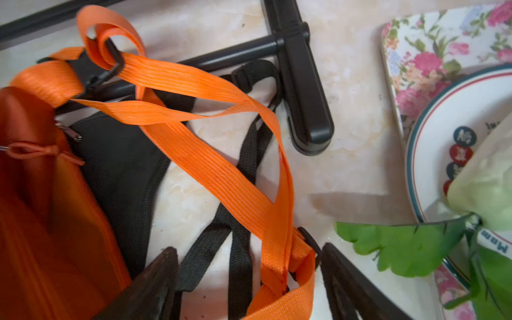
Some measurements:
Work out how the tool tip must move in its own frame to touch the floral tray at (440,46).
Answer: 21.2 cm right / 9.9 cm up / 16.9 cm forward.
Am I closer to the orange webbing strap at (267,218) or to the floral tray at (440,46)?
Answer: The orange webbing strap.
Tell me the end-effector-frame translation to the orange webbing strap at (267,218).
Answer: 1.7 cm right / 4.3 cm down / 6.8 cm forward.
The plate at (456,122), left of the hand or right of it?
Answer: Right.
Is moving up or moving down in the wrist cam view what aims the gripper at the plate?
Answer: Up.
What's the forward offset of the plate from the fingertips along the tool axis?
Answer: 10.3 cm.
